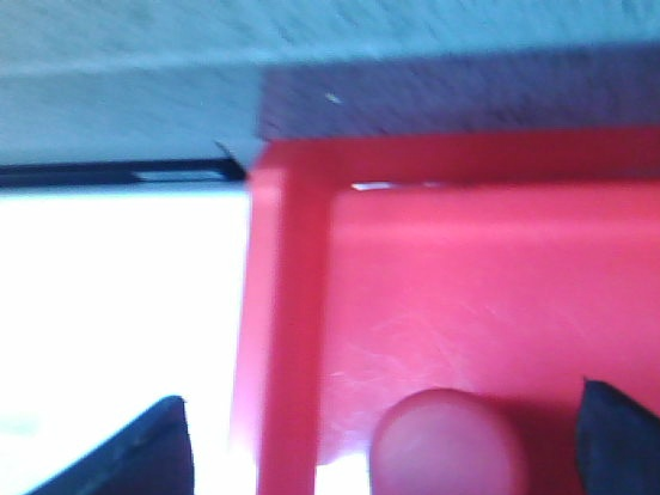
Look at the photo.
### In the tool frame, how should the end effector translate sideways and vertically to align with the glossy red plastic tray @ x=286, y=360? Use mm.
Left: 37 mm / down: 32 mm.

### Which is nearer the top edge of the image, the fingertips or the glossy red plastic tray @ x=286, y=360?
The glossy red plastic tray @ x=286, y=360.

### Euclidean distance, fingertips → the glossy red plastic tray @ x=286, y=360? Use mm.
100 mm.

